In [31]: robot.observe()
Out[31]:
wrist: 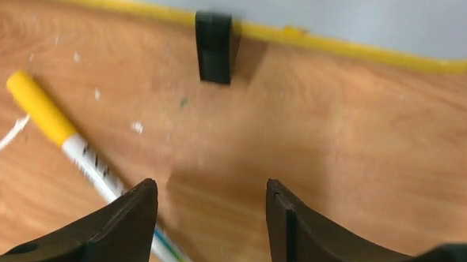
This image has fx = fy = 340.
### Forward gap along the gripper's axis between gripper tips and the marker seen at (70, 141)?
Approximately 2.3 cm

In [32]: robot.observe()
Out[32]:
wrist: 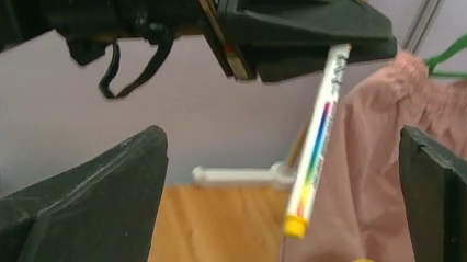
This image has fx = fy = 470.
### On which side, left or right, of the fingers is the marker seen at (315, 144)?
Right

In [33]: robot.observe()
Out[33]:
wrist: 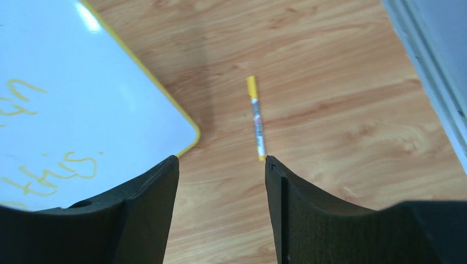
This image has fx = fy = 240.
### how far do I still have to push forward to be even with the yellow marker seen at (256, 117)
Approximately 18.0 cm

